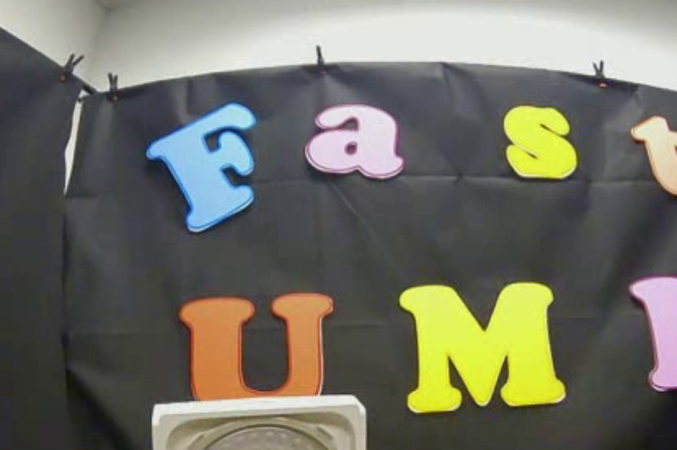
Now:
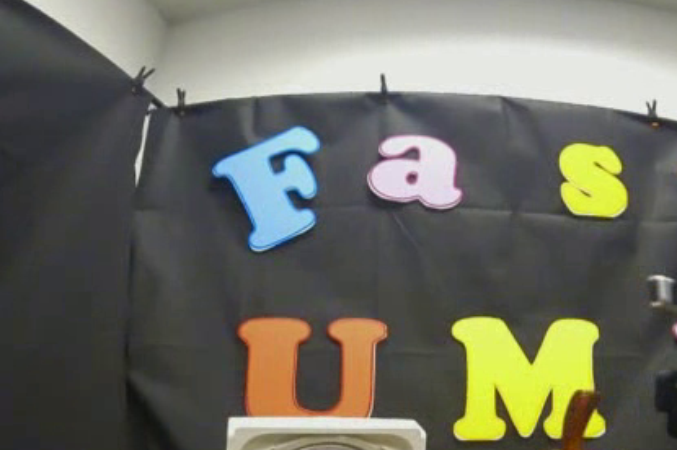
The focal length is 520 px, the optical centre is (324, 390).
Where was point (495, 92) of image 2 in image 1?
[436, 58]
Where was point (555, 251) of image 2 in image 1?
[503, 215]
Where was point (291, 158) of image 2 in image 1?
[226, 136]
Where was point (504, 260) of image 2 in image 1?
[451, 226]
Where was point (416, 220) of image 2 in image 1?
[358, 191]
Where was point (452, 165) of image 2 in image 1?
[393, 133]
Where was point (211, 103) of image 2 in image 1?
[143, 86]
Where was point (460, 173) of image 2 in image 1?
[402, 141]
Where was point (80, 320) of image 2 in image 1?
[17, 314]
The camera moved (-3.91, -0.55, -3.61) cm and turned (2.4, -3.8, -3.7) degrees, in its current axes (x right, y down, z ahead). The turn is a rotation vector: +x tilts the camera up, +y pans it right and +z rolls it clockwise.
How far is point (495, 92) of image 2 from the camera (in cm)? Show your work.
Same point in image 1: (436, 58)
Lens distortion: too large to triangulate
Estimated depth: about 117.7 cm
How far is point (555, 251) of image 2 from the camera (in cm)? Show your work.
Same point in image 1: (503, 215)
Lens distortion: too large to triangulate
Estimated depth: about 109.5 cm
